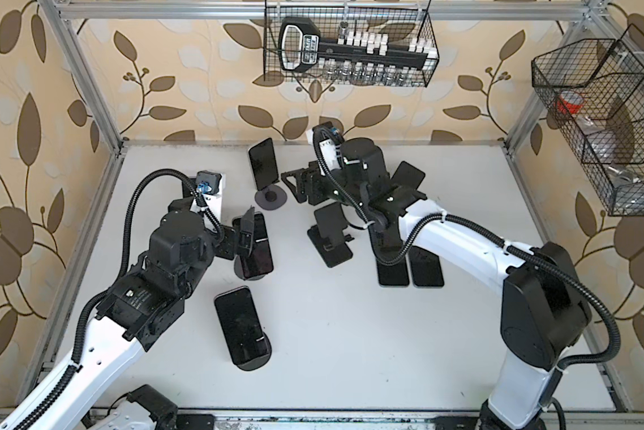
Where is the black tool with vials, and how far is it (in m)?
(357, 55), 0.856 m
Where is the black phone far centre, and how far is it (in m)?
(262, 148), 0.976 m
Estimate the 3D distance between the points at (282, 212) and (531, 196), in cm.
70.1
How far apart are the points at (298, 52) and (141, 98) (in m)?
0.51
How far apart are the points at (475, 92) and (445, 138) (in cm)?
17.6
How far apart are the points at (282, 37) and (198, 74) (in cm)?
33.0
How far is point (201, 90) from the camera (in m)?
1.13
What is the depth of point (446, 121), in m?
1.20
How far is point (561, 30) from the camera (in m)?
0.99
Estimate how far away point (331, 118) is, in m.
1.23
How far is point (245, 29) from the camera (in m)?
0.99
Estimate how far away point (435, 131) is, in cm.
123.2
